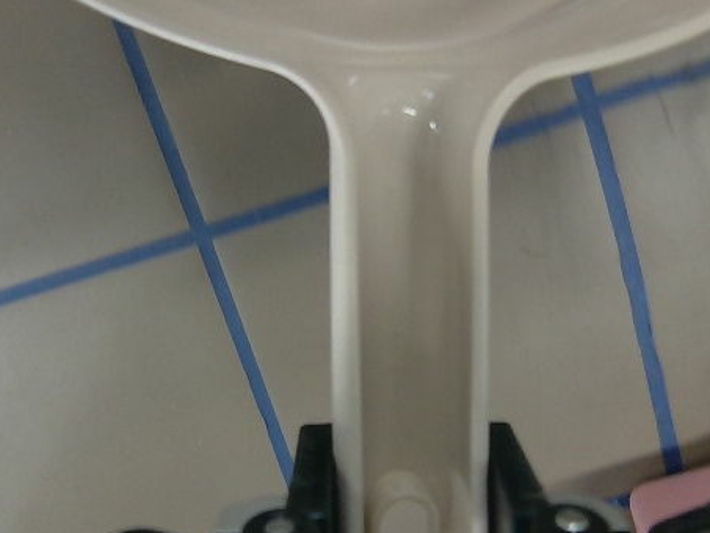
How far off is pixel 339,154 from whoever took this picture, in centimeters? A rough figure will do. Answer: around 14 cm
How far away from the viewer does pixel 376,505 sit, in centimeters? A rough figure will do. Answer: around 14 cm
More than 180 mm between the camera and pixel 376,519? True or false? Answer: false
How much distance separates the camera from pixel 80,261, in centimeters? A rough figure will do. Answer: around 45 cm
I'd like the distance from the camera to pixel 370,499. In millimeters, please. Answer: around 142 mm
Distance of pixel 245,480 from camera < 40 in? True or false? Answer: true
